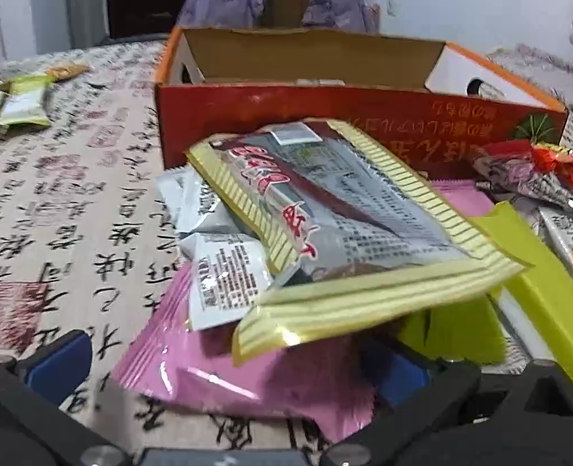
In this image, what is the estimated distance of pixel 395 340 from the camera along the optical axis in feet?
0.413

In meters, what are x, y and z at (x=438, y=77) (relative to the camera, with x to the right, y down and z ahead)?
(0.191, -0.186, 0.472)

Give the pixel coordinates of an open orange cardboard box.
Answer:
[355,115]

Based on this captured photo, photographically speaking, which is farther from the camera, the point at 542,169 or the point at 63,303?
the point at 542,169

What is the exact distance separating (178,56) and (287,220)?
25.9cm

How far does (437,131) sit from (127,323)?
0.234m

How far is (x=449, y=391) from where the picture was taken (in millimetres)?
80

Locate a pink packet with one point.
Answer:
(231, 373)

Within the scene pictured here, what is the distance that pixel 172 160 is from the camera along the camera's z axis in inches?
10.41

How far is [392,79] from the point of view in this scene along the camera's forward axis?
0.483 metres

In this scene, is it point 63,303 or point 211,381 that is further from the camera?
point 63,303

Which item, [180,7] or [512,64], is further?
[180,7]

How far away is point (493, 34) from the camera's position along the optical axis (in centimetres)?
116.5

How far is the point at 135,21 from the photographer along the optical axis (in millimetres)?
4044

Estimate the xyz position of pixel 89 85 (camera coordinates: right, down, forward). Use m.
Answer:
(-0.234, -0.180, 0.450)

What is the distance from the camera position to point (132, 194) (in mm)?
265

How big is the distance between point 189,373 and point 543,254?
0.168 meters

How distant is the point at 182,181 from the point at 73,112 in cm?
22.4

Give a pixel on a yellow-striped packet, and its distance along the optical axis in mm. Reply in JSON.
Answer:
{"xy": [350, 242], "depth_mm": 125}

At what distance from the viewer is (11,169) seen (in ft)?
0.929
